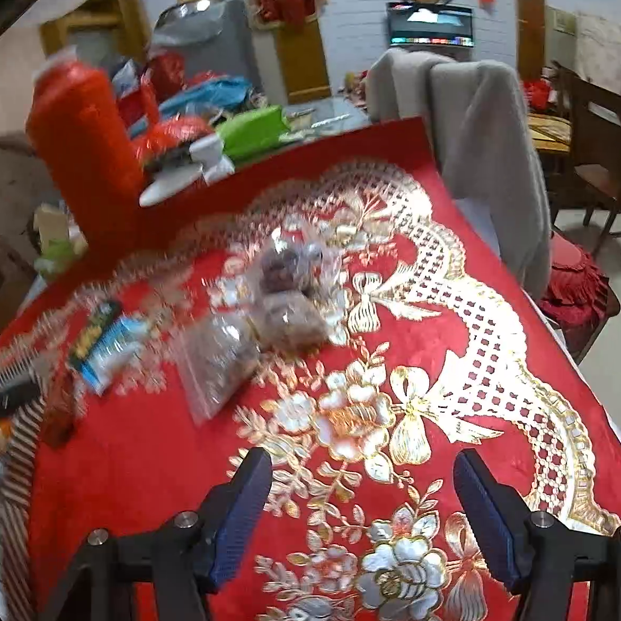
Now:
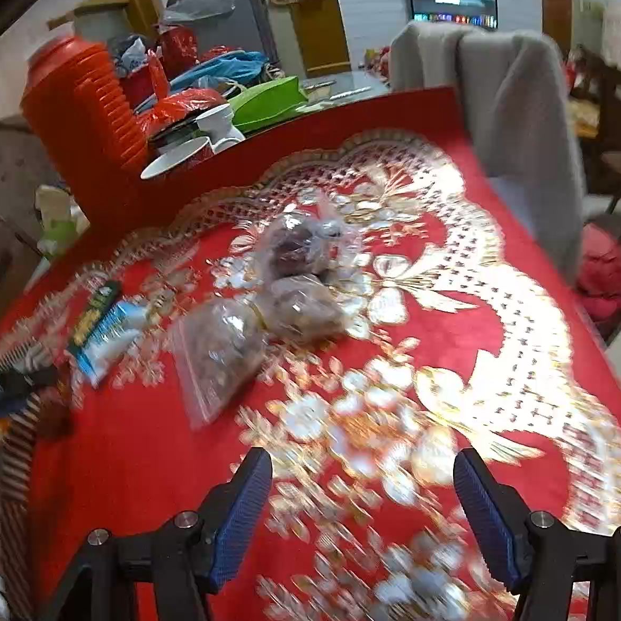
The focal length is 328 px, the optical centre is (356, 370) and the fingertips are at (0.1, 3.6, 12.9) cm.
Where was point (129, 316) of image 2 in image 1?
[130, 331]
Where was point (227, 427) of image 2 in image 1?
[225, 424]
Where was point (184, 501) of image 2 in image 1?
[185, 492]
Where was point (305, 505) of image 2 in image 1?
[297, 487]
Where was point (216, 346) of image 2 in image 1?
[217, 352]
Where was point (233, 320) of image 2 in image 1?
[231, 330]
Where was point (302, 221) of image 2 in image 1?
[288, 245]
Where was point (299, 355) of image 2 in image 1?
[288, 361]
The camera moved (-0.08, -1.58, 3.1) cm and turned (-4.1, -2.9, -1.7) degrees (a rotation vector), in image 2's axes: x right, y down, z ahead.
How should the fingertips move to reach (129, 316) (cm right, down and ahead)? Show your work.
In image 1: (130, 331)
Lens distortion: noticeable, but triangulation still works here
Corrected for the turn = (130, 331) rotated by (4.1, 2.9, 1.7) degrees = (153, 302)
Shift in x = 153 − 129 = 24 px
Pixels from centre = 153 − 356 = -203 px
Depth = (focal length × move right − pixels from centre × move ahead) / shift = (328 × (-0.08) − (-203) × 3.1) / 24 = (-26.24 − (-629.3)) / 24 = 603.06 / 24 = 25.1 cm
Right of the camera ≈ -21.4 cm
Down from the camera ≈ -5.1 cm
Offset = (right, down, depth) − fingertips = (-21.4, -5.1, 25.1) − (0.1, 3.6, 12.9) = (-21.5, -8.7, 12.2) cm
Between the fingers? no
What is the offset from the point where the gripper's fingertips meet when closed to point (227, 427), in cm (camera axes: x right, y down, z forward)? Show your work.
In image 1: (225, 424)
Lens distortion: small
Corrected for the turn = (225, 424) rotated by (4.1, 2.9, 1.7) degrees = (244, 396)
Shift in y = 396 − 427 = -31 px
Pixels from centre = 396 − 370 = 26 px
Depth = (focal length × move down − pixels from centre × move ahead) / shift = (328 × (-1.58) − 26 × 3.1) / (-31) = (-518.24 − 80.6) / (-31) = -598.84 / (-31) = 19.3 cm
Right of the camera ≈ -8.1 cm
Down from the camera ≈ 3.6 cm
Offset = (right, down, depth) − fingertips = (-8.1, 3.6, 19.3) − (0.1, 3.6, 12.9) = (-8.2, 0.0, 6.4) cm
Between the fingers? no
